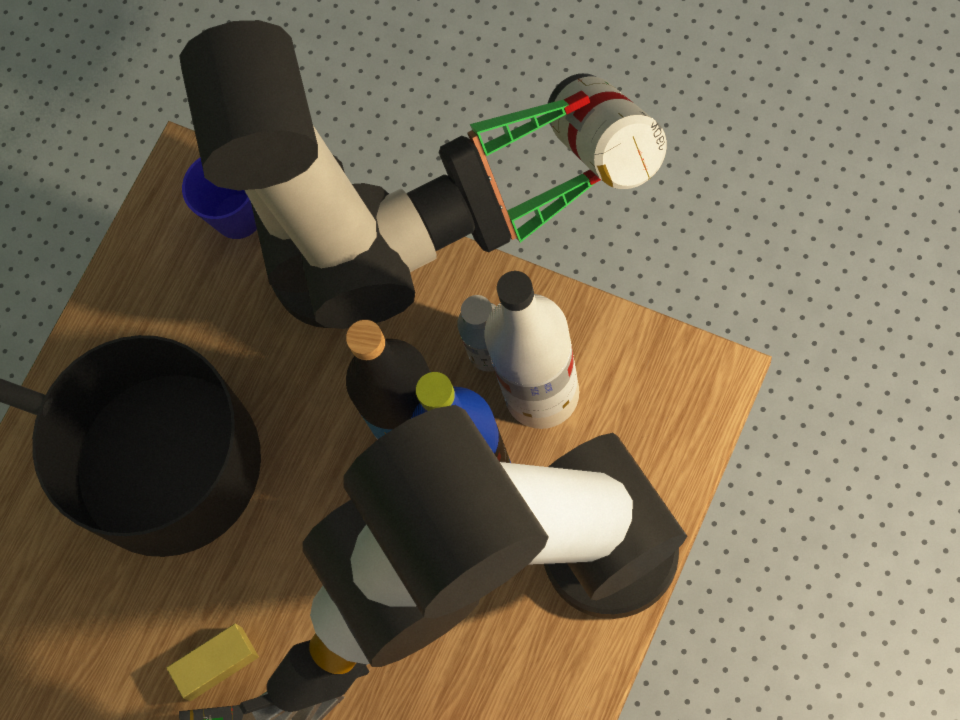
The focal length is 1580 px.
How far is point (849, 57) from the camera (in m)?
2.368
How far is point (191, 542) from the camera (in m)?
1.561
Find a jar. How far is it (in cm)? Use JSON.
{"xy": [609, 133], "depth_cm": 145.0}
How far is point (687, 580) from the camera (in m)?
2.152
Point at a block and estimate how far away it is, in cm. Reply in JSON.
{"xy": [212, 662], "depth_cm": 152.4}
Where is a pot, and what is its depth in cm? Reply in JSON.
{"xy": [143, 445], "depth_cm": 162.8}
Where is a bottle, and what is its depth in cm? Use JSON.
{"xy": [531, 354], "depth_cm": 139.7}
